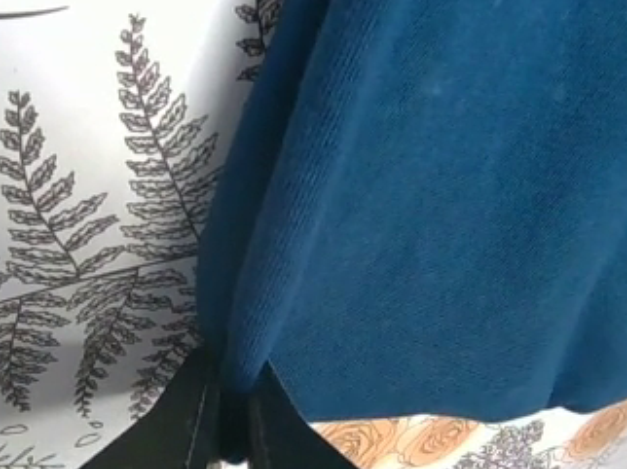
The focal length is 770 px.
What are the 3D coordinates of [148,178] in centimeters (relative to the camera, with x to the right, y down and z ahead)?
(-2.5, -0.8, 11.4)

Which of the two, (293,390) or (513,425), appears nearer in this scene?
(293,390)

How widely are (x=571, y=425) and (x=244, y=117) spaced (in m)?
0.22

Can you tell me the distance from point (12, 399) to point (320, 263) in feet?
0.20

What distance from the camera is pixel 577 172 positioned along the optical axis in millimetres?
166

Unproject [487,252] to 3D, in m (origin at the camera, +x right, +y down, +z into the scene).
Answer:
(0.036, 0.004, 0.166)

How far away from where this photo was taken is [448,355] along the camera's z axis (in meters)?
0.18

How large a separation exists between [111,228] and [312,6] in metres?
0.04

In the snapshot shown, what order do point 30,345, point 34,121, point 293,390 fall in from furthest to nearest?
point 293,390
point 30,345
point 34,121

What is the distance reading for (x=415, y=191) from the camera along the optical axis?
143mm

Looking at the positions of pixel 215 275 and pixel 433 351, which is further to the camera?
pixel 433 351

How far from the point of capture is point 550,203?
0.550ft

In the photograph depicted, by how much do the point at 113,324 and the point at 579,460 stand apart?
0.25 m

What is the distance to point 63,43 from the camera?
0.09 meters

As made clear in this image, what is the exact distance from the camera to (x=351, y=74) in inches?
4.43

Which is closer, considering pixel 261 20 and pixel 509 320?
pixel 261 20

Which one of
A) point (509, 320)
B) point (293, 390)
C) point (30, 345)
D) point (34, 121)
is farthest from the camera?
point (509, 320)

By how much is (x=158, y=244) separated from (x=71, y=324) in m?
0.02

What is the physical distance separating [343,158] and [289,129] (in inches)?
0.45

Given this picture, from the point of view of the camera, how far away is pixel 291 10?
0.11m

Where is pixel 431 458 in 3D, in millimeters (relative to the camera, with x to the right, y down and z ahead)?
(36, 69, 237)

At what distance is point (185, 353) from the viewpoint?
14.4 cm

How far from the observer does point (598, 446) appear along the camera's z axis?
0.32 m
